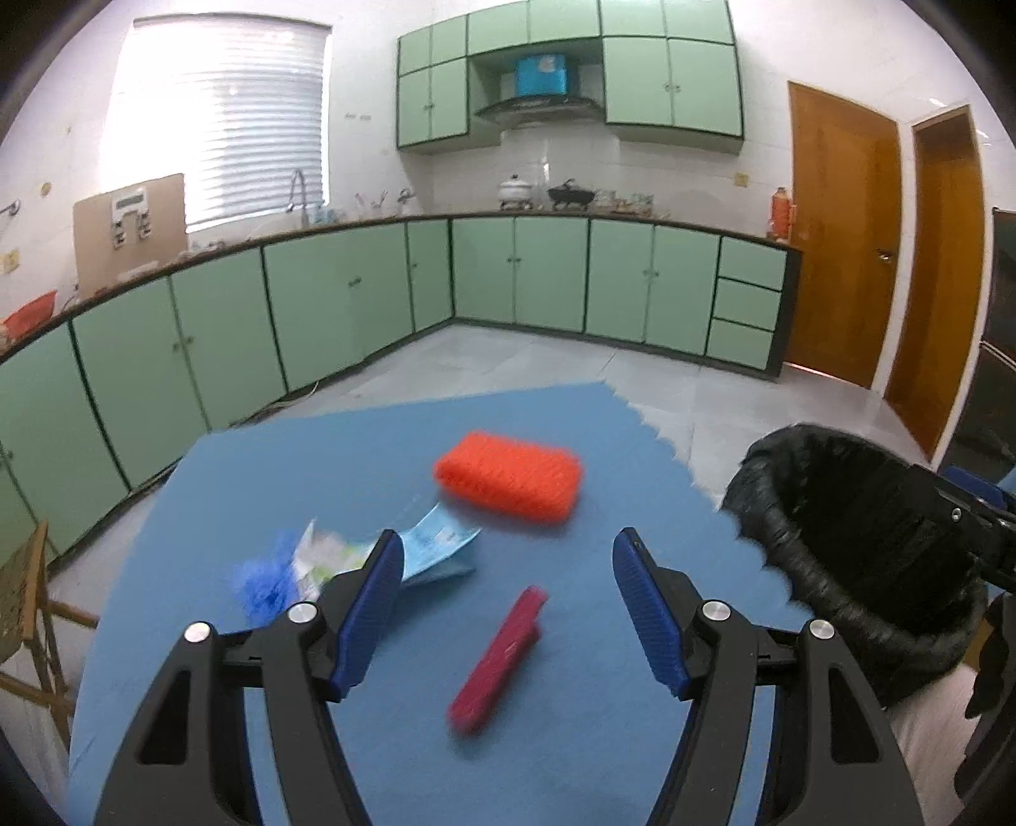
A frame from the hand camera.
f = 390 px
The image puts the orange sponge at a depth of 29cm.
Tip to tip, the orange sponge measures about 11cm.
Measured in 3D, the distance from the black bag located at (827, 509) to the orange sponge located at (502, 474) is 44cm.
